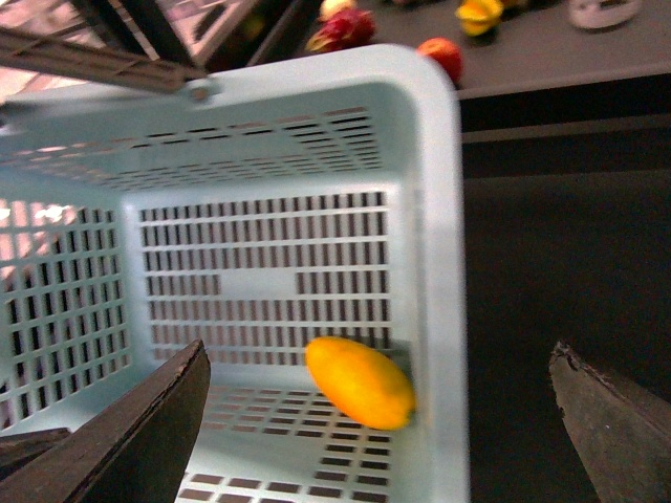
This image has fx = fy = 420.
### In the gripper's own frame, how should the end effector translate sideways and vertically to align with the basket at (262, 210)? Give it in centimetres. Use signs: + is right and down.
(-8.0, 9.5)

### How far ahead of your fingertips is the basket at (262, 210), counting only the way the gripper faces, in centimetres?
29.9

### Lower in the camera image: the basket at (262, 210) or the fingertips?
the fingertips

